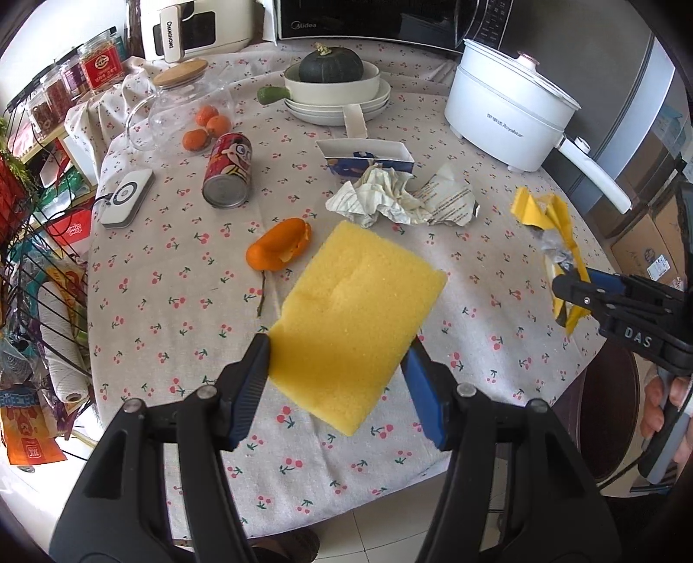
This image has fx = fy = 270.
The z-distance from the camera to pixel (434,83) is 44.6 cm.
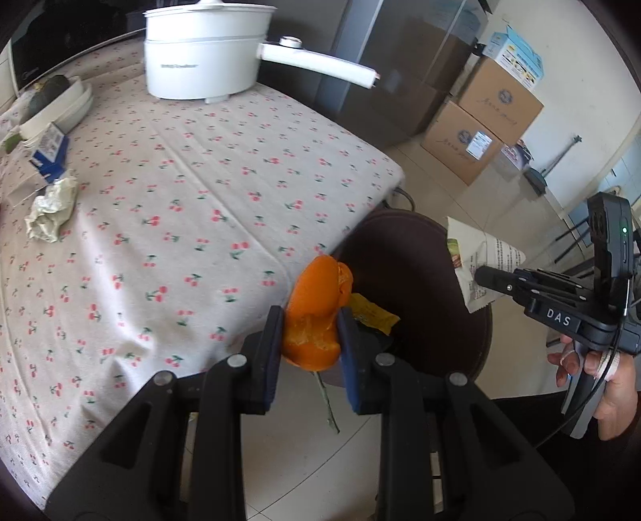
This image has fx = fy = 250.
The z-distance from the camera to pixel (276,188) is 25.0 cm.
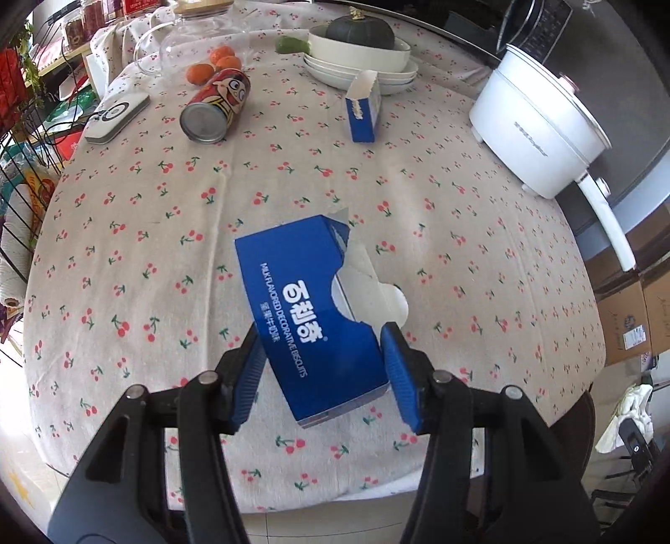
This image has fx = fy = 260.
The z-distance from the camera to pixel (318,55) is 26.4 cm.
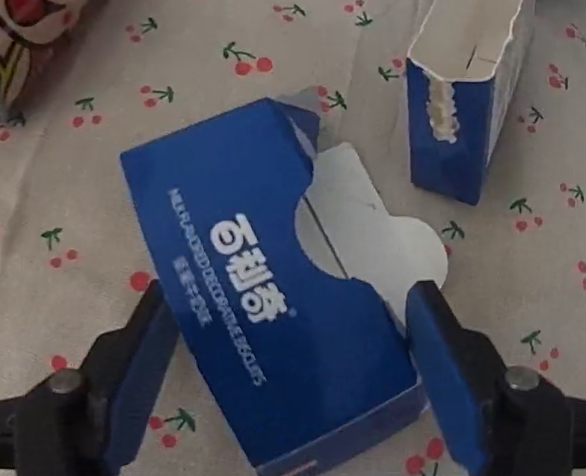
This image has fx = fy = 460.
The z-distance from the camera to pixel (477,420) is 7.1 cm.
